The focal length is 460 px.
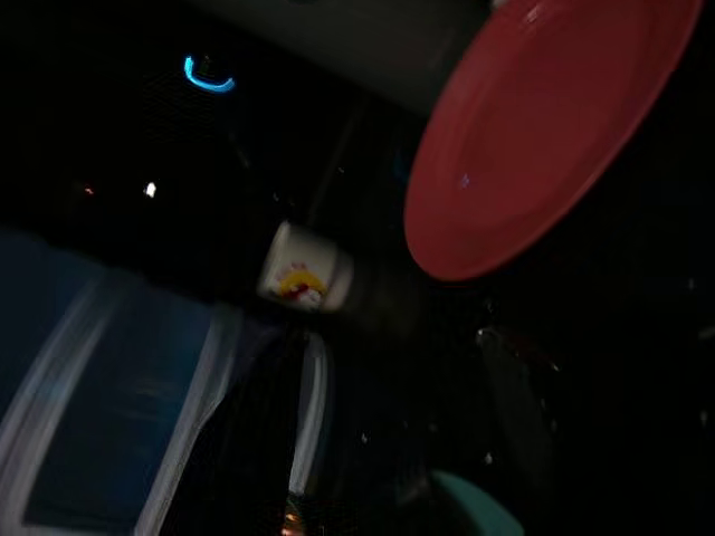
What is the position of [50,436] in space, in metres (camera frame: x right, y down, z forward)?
(-0.214, 0.118, 0.309)

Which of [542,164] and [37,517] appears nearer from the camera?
[542,164]

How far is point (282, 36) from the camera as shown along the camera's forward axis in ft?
1.27

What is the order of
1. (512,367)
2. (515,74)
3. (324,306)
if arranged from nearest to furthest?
(512,367) < (515,74) < (324,306)

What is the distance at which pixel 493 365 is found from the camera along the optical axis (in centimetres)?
9.8

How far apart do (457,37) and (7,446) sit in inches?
17.78

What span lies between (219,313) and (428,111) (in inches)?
10.45

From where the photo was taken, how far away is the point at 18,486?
1.002ft

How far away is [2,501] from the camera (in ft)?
1.00

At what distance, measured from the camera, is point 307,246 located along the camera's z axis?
1.533ft

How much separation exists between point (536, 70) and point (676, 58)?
0.12 metres

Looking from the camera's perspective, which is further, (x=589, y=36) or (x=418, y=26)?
(x=418, y=26)

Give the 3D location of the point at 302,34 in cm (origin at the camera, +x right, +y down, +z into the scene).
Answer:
(-5.0, -19.4, 38.0)

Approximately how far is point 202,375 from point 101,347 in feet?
0.26

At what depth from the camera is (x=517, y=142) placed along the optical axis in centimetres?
27.7

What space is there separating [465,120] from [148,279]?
325 mm

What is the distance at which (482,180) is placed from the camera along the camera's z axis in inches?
11.81

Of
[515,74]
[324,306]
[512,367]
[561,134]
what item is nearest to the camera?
[512,367]

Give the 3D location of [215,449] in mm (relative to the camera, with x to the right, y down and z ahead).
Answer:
(-22, 28, 69)

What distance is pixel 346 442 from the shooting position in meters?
0.34

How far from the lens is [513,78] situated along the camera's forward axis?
308 millimetres

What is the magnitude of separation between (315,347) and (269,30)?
28.7 cm

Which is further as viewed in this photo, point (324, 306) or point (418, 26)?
point (324, 306)
